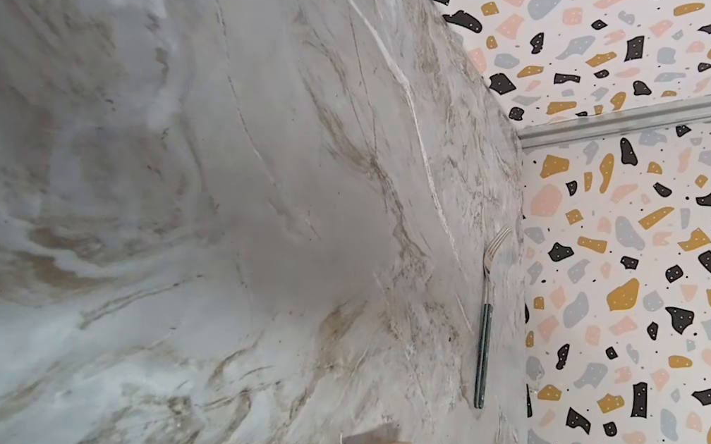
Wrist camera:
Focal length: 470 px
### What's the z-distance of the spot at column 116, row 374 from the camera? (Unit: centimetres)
20.8 centimetres

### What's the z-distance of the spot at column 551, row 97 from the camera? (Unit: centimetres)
72.7 centimetres

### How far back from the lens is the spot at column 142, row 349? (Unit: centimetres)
21.9 centimetres

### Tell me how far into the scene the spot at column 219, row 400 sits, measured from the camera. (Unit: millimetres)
245 millimetres

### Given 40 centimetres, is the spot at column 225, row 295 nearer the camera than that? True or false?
True

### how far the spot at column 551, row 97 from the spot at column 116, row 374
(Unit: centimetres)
70.2 centimetres

